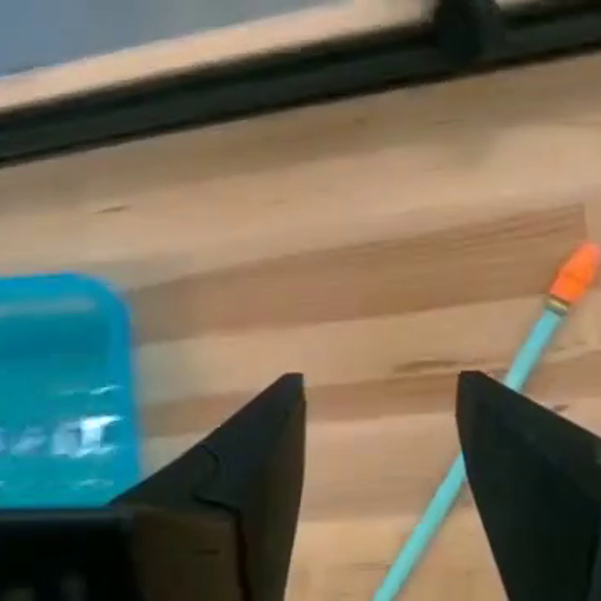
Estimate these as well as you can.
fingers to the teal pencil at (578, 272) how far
15.3 centimeters away.
